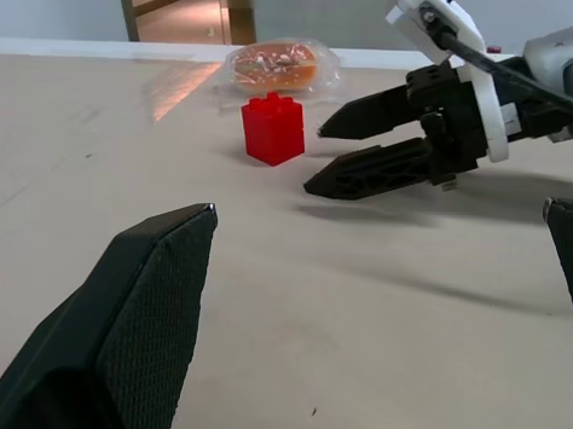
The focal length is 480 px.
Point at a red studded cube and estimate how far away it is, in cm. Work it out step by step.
Pixel: (273, 126)
Endpoints: (269, 93), (278, 164)
Apparent size = √((278 − 269)² + (164 − 93)²) = 72 px
Actual size ≈ 5.0 cm
Depth = focal length × actual size / apparent size = 480 × 5.0 / 72 = 33.3 cm
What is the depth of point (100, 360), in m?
0.057
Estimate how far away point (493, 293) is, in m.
0.222
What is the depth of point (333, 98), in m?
0.467
